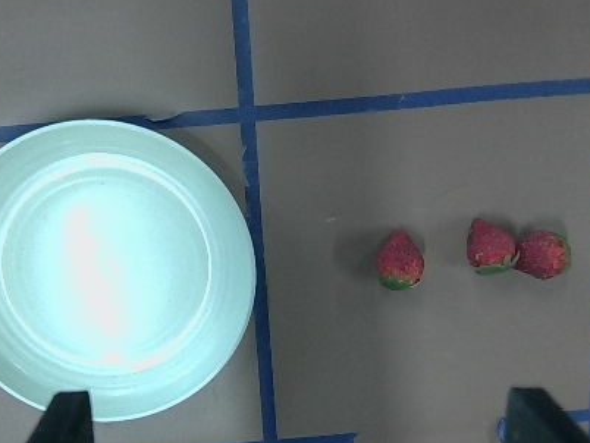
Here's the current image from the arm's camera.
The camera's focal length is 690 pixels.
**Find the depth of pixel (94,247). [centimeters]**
43.8 centimeters.

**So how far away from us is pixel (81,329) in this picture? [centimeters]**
44.8 centimeters.

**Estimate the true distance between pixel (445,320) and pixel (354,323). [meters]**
0.064 meters.

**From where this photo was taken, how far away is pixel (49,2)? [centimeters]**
40.8 centimeters.

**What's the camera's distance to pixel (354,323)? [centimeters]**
47.6 centimeters.

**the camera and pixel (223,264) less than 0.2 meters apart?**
Nope.

